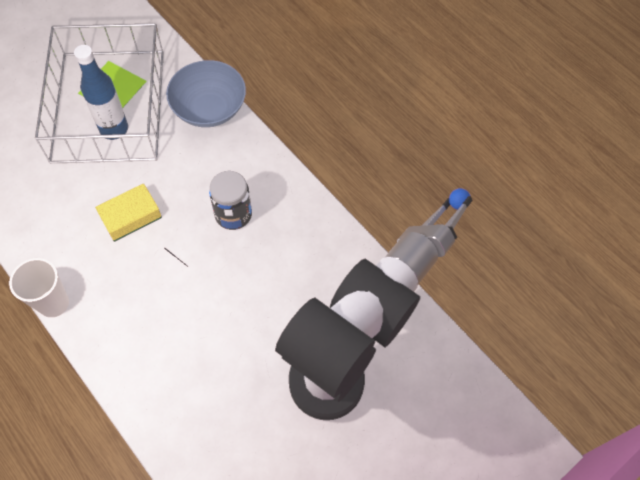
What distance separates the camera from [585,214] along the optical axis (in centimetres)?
242.2

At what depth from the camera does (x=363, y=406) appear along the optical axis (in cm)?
125.7

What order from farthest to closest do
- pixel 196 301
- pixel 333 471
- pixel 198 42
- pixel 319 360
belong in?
pixel 198 42
pixel 196 301
pixel 333 471
pixel 319 360

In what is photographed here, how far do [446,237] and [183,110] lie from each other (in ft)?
2.04

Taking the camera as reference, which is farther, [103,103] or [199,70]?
[199,70]

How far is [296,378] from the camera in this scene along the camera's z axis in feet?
4.07

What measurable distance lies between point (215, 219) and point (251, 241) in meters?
0.08

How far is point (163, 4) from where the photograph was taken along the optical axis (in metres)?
2.79

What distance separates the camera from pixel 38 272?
1281mm

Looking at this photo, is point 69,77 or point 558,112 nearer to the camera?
point 69,77

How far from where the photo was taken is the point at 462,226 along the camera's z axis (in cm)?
239.5

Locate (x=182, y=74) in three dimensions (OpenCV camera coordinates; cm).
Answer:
(-28.2, -33.9, 150.8)

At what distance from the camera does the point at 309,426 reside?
1.24 meters

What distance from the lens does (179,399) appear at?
125.7cm

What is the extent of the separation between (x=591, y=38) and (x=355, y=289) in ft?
6.76

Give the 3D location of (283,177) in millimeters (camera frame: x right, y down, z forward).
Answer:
(-72, -124, 1455)

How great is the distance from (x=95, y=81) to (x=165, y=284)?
0.39 metres
